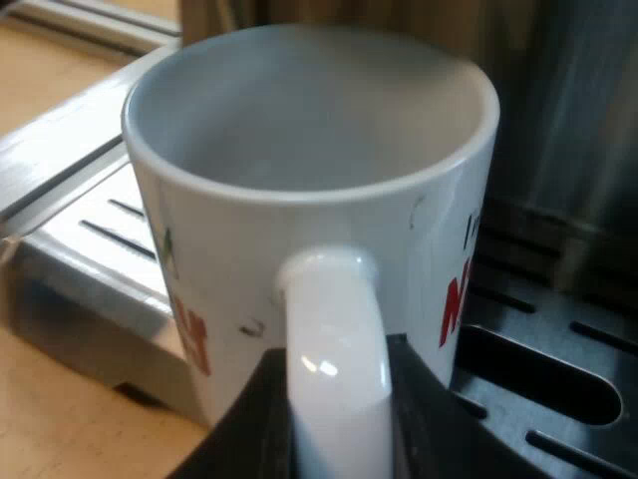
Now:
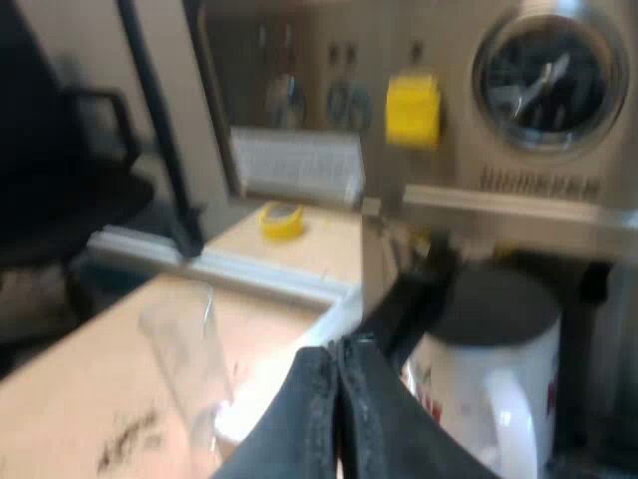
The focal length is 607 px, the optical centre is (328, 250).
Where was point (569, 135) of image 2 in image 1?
out of view
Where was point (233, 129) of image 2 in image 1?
out of view
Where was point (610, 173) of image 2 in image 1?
out of view
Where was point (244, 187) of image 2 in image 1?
out of view
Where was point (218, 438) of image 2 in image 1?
out of view
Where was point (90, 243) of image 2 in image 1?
out of view
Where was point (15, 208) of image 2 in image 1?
out of view
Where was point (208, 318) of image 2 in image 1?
out of view
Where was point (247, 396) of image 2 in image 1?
out of view
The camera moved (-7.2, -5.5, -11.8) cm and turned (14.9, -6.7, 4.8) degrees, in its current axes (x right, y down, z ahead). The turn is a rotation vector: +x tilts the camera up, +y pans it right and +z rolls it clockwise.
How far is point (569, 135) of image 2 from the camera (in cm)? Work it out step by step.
In image 1: out of view, so can't triangulate
Estimated depth ≈ 20.0 cm
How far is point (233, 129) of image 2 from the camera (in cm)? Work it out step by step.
In image 1: out of view, so can't triangulate
Estimated depth ≈ 27.9 cm
